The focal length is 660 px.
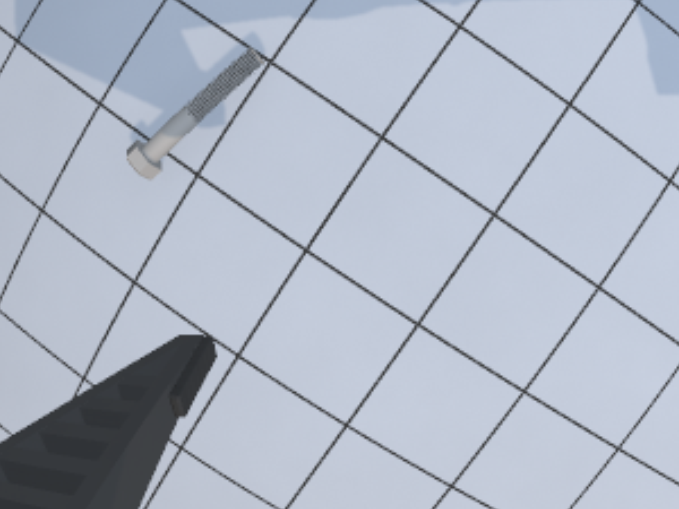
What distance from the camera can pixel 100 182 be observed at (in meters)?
0.171

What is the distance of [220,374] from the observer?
6.94 inches

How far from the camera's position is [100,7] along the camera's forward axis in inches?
6.46

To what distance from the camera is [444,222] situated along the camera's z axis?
164 mm

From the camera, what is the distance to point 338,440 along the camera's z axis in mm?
176

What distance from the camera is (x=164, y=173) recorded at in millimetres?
169

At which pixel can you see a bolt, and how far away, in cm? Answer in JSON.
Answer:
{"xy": [191, 116], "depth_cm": 15.9}

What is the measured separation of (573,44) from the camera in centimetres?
15.4
